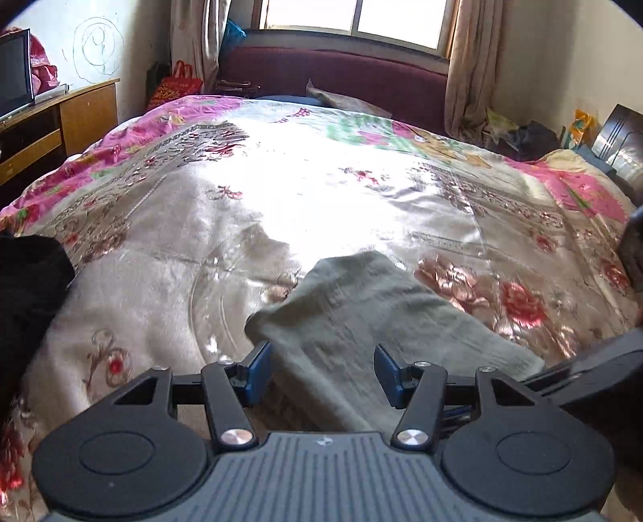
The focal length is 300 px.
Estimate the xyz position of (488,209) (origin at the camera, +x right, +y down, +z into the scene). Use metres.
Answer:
(0.354, -0.148, 0.564)

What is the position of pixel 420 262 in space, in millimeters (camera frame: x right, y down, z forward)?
(126, -21, 378)

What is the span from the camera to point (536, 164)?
1.05 m

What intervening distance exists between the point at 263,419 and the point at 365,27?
247.6cm

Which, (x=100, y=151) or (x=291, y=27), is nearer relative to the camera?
(x=100, y=151)

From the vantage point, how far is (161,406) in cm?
6.7

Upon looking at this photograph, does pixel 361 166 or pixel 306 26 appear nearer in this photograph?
pixel 361 166

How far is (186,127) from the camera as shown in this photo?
0.68 m

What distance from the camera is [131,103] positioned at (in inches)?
60.41

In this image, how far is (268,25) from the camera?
5.374 ft

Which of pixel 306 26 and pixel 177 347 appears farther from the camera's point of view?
pixel 306 26

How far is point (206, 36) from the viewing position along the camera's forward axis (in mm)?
1428

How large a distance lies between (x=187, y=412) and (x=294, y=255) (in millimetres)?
200

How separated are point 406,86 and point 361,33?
22.85 inches

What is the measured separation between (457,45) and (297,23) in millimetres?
1182

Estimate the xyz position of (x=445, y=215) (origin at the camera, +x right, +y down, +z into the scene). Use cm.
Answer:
(21.5, -11.0, 49.2)

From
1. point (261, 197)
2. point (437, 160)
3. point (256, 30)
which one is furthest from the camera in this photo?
point (256, 30)

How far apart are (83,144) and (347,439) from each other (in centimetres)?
137.5

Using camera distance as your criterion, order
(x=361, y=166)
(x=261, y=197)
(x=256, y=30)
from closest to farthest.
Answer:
(x=261, y=197) < (x=361, y=166) < (x=256, y=30)

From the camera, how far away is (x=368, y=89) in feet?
5.62

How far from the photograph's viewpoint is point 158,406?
2.64 inches

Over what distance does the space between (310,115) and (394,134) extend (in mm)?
293

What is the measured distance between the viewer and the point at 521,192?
27.85 inches
